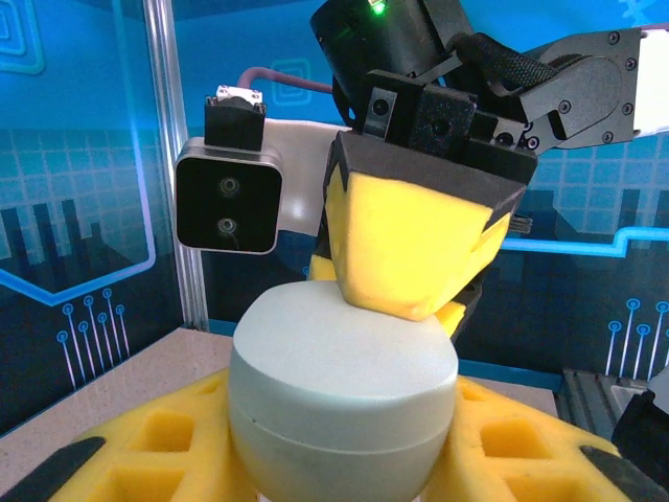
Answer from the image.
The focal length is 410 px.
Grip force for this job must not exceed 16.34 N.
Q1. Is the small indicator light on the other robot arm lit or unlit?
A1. Lit, glowing green

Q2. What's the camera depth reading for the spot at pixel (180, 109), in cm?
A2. 78.8 cm

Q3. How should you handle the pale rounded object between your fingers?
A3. Hold it steady with a gentle, even grip so its smooth surface doesn't slip.

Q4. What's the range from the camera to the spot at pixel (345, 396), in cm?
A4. 5.4 cm

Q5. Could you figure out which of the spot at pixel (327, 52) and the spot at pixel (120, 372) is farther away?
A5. the spot at pixel (120, 372)

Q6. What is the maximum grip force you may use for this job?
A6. 16.34 N

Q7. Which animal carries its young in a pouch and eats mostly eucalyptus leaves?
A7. The koala

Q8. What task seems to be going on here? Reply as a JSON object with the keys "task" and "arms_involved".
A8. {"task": "two grippers handling a pale rounded object together, perhaps to pass it over or open it", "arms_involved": 2}

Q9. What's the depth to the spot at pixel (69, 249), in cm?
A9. 64.4 cm

